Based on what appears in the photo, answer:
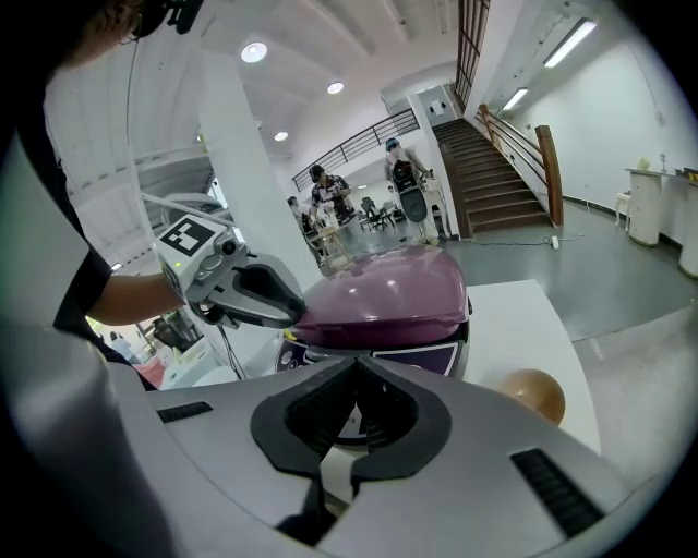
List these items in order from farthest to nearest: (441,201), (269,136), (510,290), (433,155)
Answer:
1. (269,136)
2. (441,201)
3. (433,155)
4. (510,290)

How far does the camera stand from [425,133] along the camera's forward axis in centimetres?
158.9

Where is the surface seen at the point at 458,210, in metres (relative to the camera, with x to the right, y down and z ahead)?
(1.332, -0.885, 1.897)

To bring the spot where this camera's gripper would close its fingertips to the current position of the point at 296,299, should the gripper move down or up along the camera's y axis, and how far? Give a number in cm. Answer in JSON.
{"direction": "up", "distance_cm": 2.9}

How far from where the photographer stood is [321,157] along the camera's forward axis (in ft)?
19.54

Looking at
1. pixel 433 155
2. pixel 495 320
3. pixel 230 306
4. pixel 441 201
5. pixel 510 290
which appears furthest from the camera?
pixel 441 201

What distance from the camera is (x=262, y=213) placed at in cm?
75.9

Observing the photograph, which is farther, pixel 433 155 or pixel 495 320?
pixel 433 155

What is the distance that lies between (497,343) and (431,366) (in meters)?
0.31

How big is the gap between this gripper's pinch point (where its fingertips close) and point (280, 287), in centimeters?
11.7

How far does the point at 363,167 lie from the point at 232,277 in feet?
22.78

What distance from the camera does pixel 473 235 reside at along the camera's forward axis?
2005mm

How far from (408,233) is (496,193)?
74.45 inches

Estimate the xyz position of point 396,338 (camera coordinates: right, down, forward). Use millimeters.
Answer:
(35, 55, 142)

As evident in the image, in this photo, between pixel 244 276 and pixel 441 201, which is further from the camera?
pixel 441 201

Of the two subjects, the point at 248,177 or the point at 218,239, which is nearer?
the point at 218,239

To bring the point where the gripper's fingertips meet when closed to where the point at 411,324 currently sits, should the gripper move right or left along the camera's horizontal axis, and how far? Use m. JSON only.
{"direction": "right", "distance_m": 0.054}

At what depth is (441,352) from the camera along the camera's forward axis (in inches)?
4.79

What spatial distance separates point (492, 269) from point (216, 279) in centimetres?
182.5

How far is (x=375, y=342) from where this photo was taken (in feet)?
0.49

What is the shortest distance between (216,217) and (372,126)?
21.972 ft

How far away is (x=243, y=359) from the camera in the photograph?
0.84 m

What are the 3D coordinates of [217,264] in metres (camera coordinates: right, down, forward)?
(-0.162, -0.015, 0.156)

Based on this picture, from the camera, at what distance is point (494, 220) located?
1882mm

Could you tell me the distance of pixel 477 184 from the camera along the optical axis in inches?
89.51

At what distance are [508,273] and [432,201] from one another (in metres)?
1.51

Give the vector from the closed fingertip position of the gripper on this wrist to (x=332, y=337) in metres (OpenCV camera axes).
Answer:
(-0.020, 0.009, 0.056)
